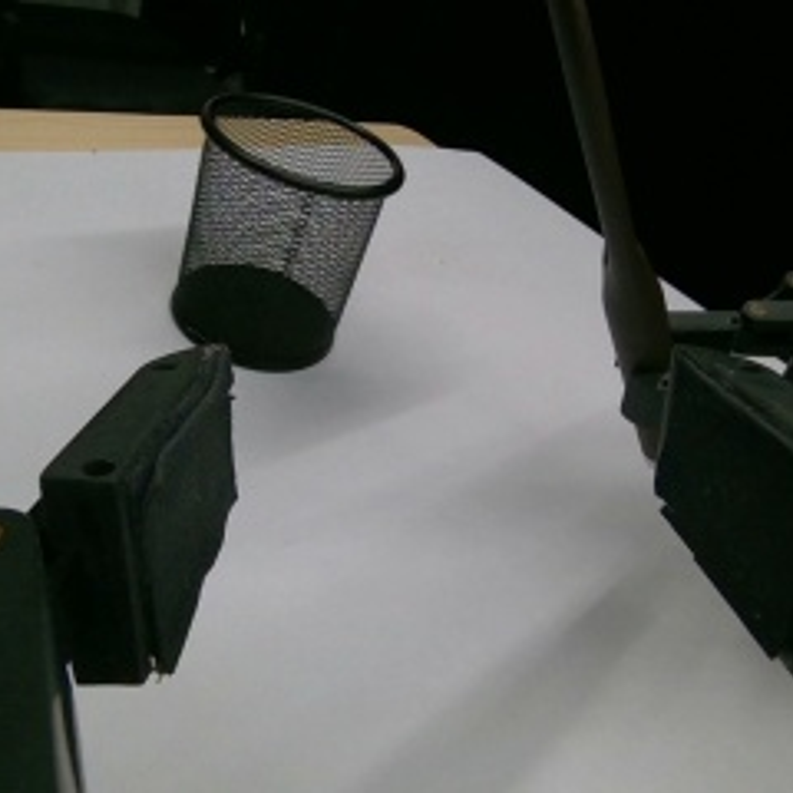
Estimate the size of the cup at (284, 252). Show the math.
Actual span ≈ 12.7 cm
Opposite edges: (266, 367), (309, 103)
Span in the image = √((309 - 266)² + (367 - 103)²) = 267 px
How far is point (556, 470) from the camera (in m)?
0.36
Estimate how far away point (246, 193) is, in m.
0.28
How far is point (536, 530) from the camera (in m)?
0.32
